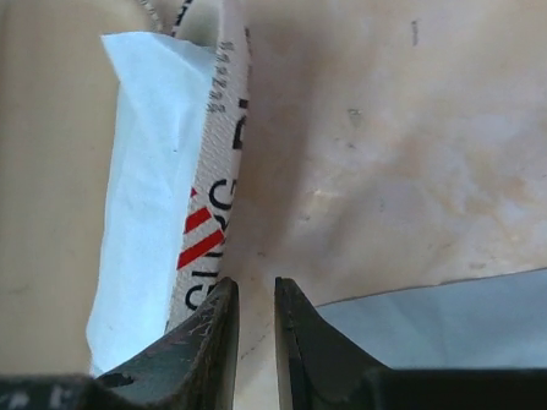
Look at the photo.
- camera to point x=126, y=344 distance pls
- Approximately 15.4 cm.
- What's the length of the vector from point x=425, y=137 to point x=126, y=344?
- roughly 11.7 cm
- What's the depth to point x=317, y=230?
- It's roughly 16.9 cm from the lens.
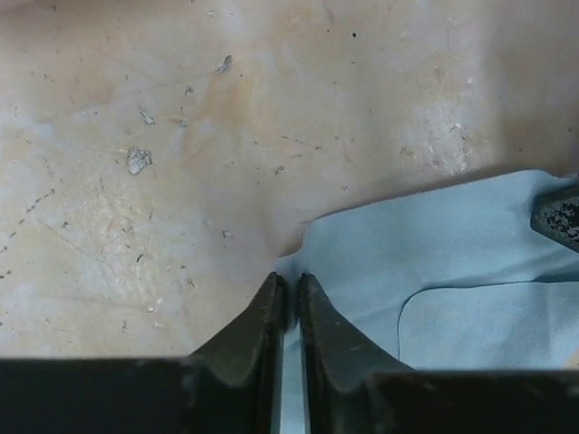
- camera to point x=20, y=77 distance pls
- Approximately 14.3 cm.
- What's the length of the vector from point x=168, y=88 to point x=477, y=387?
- roughly 13.3 cm
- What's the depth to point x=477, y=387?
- It's roughly 3.2 cm from the lens.
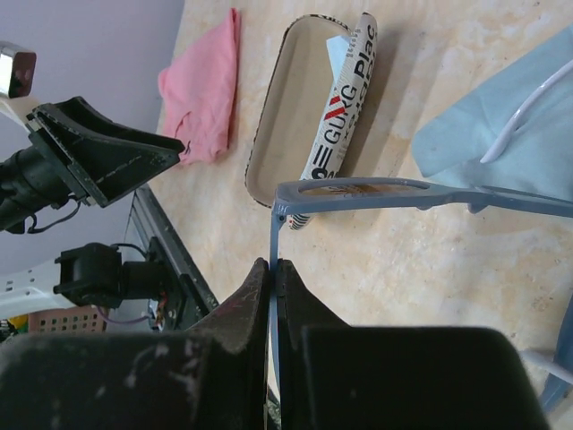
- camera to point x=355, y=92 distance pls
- Approximately 23.0 cm.
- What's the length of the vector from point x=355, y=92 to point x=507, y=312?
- roughly 15.7 cm
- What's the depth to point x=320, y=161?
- It's roughly 24.0 cm from the lens.
